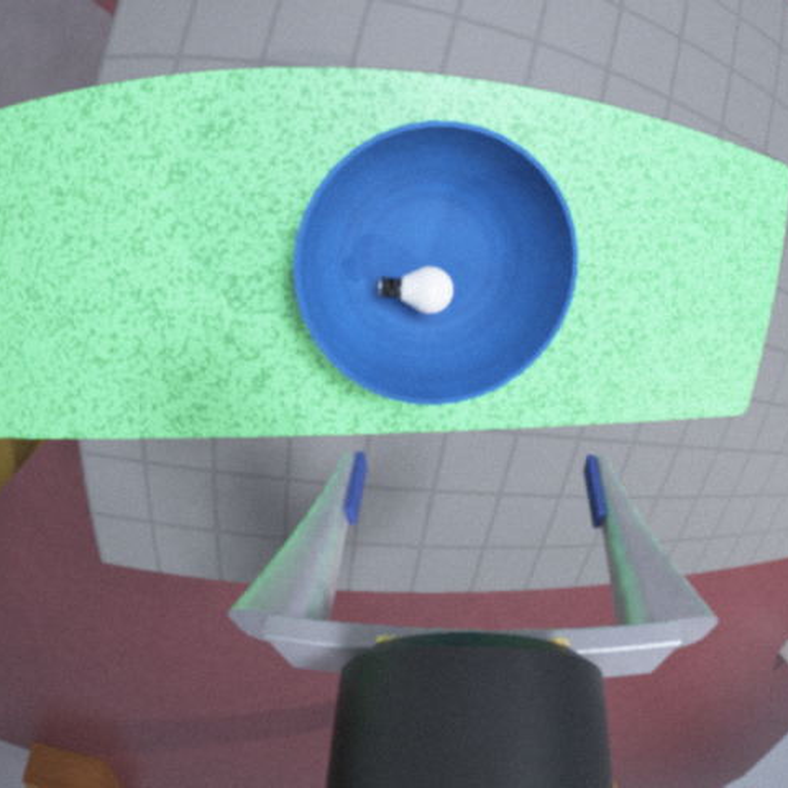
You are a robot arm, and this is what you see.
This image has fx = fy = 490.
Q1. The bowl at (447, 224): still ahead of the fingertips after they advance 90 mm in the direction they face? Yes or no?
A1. yes

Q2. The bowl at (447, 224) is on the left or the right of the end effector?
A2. left

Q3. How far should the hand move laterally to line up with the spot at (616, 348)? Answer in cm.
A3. right by 9.3 cm

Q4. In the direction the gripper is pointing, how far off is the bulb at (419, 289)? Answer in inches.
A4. about 4.6 in

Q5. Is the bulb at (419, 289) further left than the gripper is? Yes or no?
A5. yes

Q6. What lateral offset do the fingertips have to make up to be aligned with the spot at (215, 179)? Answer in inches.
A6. left by 5.4 in

